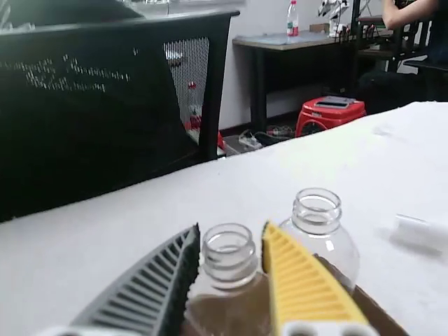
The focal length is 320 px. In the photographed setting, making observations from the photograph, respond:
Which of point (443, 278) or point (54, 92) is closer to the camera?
point (443, 278)

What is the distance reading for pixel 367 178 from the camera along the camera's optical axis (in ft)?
1.181

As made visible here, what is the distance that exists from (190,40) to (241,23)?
145.3 cm

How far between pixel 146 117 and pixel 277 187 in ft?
0.836

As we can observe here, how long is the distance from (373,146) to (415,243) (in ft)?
0.629

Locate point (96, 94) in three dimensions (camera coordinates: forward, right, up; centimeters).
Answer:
(46.2, -17.4, 10.1)

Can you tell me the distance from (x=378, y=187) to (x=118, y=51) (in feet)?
1.225

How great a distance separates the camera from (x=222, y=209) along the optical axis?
329 millimetres

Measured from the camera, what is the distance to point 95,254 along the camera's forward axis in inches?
10.82

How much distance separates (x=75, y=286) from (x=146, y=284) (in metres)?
0.183

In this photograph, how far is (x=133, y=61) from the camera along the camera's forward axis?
459mm

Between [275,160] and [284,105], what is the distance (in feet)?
5.463

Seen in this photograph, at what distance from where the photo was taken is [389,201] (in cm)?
31.8

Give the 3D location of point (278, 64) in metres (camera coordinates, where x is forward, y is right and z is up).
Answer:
(1.851, 0.358, 0.584)

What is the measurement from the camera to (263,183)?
1.213 ft

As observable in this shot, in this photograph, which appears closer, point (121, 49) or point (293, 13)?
point (121, 49)

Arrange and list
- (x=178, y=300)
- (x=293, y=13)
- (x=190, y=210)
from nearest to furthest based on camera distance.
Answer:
(x=178, y=300) → (x=190, y=210) → (x=293, y=13)

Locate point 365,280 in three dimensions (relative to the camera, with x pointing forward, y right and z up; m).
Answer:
(0.233, 0.109, -0.084)

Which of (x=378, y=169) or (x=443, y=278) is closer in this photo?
(x=443, y=278)

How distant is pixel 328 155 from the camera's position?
413mm

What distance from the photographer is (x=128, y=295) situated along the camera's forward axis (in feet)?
0.296

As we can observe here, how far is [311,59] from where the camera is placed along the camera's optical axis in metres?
1.928

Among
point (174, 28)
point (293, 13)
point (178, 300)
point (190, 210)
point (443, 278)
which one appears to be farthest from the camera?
point (293, 13)
